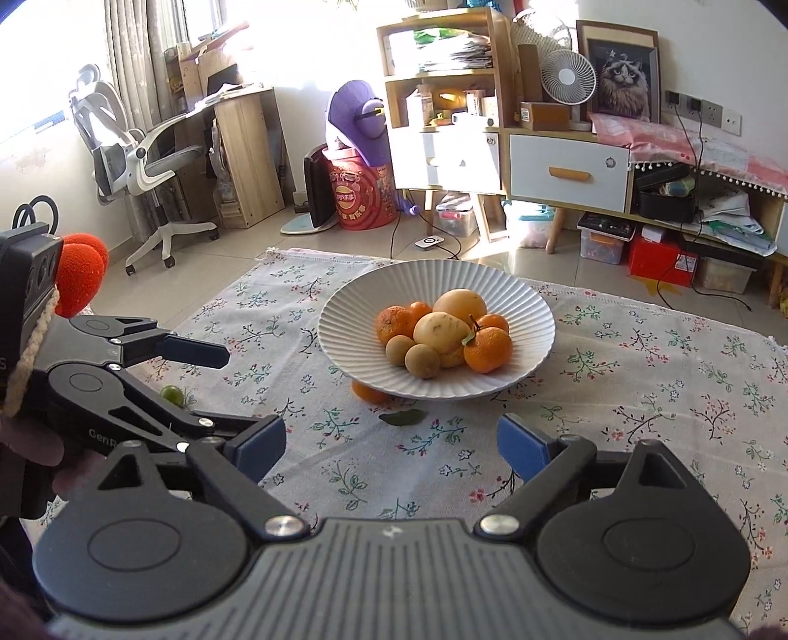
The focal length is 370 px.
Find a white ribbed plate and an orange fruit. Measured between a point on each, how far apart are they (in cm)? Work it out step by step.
White ribbed plate: pixel (345, 325), depth ≈ 34.1 cm
Orange fruit: pixel (395, 321), depth ≈ 31.8 cm
Offset in the image plane ≈ 4.6 cm
Depth offset = 34.1 − 31.8 = 2.3 cm
Distance = √(offset in the image plane² + depth offset²) = √(4.6² + 2.3²) = 5.1 cm
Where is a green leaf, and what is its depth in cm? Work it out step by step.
Pixel: (403, 418)
Opposite edges: (384, 421), (426, 414)
Apparent span = √((426 − 384)² + (421 − 414)²) = 43 px
True span ≈ 3.4 cm
Distance = focal length × true span ÷ apparent span = 370 × 3.4 ÷ 43 = 29.3 cm
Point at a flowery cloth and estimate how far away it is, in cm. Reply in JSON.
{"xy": [628, 372], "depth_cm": 28.0}
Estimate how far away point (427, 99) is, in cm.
102.8
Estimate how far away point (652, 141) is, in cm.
71.2
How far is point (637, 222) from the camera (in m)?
0.928
